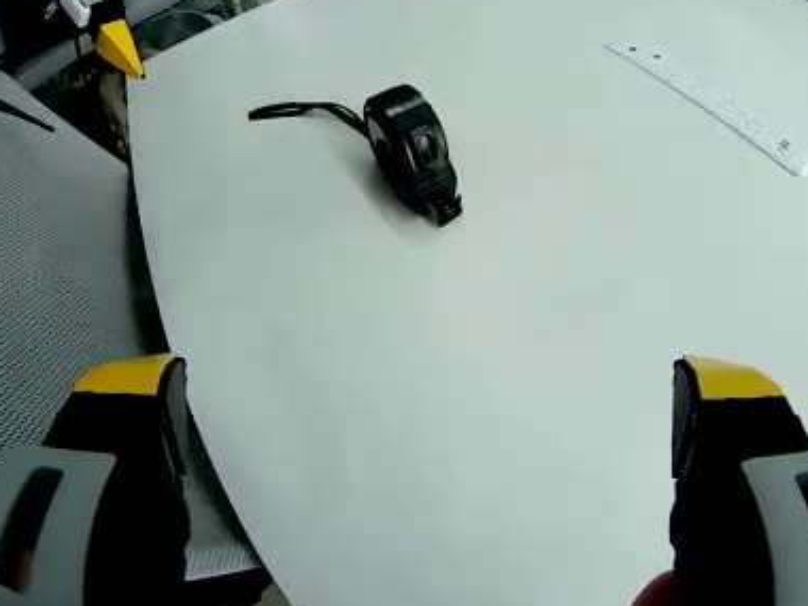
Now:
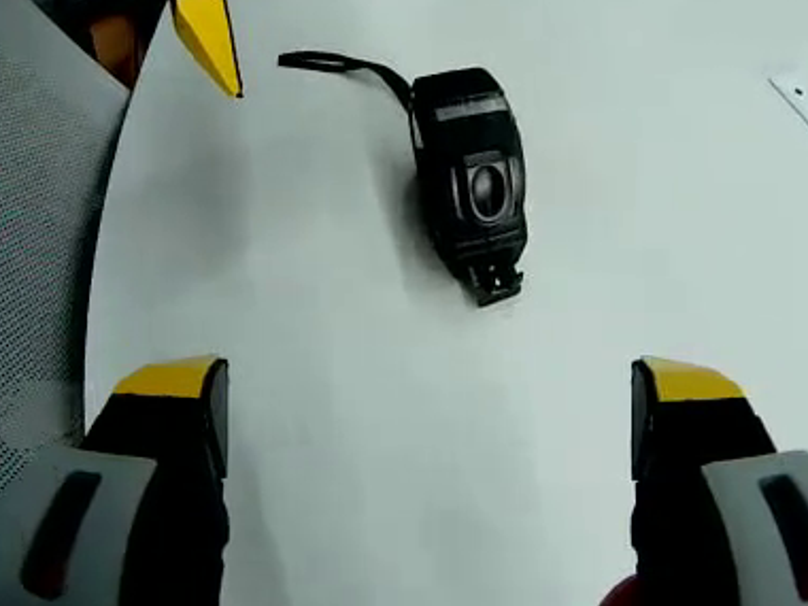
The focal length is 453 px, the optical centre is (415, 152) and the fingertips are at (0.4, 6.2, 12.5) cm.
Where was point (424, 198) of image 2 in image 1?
[386, 172]
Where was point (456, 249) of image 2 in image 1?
[415, 192]
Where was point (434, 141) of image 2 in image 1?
[390, 129]
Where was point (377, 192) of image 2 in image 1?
[352, 180]
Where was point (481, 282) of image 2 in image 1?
[436, 210]
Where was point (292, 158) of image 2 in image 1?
[282, 177]
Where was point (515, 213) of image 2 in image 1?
[445, 160]
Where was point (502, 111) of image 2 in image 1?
[424, 103]
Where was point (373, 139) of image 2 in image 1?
[338, 150]
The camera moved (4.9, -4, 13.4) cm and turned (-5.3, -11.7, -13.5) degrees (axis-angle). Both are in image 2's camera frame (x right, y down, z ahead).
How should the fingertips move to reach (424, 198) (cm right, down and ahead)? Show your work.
Same point in image 1: (386, 172)
Lens distortion: small
Corrected for the turn = (386, 172) rotated by (5.3, 11.7, 13.5) degrees = (479, 134)
Shift in y = 134 - 198 = -64 px
Pixels from centre = 134 - 152 = -18 px
Depth = (focal length * move down - pixels from centre * move ahead) / shift = (453 * (-4) - (-18) * 13.4) / (-64) = (-1812 - (-241.2)) / (-64) = -1570.8 / (-64) = 24.5 cm
Right of the camera = (x - centre x) * depth / focal length = (424 - 415) * 24.5 / 453 = 0.5 cm
Down from the camera = (y - centre y) * depth / focal length = (198 - 152) * 24.5 / 453 = 2.5 cm
From the fingertips = (right, down, depth) - fingertips = (0.5, 2.5, 24.5) - (0.4, 6.2, 12.5) = (0.1, -3.7, 12.0) cm
Would the fingertips close on that exact spot? no
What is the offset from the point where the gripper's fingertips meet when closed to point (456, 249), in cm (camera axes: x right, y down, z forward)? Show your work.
Same point in image 1: (415, 192)
Lens distortion: small
Corrected for the turn = (415, 192) rotated by (5.3, 11.7, 13.5) degrees = (503, 160)
Shift in y = 160 - 249 = -89 px
Pixels from centre = 160 - 152 = 8 px
Depth = (focal length * move down - pixels from centre * move ahead) / shift = (453 * (-4) - 8 * 13.4) / (-89) = (-1812 - 107.2) / (-89) = -1919.2 / (-89) = 21.6 cm
Right of the camera = (x - centre x) * depth / focal length = (456 - 415) * 21.6 / 453 = 2.0 cm
Down from the camera = (y - centre y) * depth / focal length = (249 - 152) * 21.6 / 453 = 4.6 cm
From the fingertips = (right, down, depth) - fingertips = (2.0, 4.6, 21.6) - (0.4, 6.2, 12.5) = (1.6, -1.6, 9.1) cm
Would the fingertips close on that exact spot? no
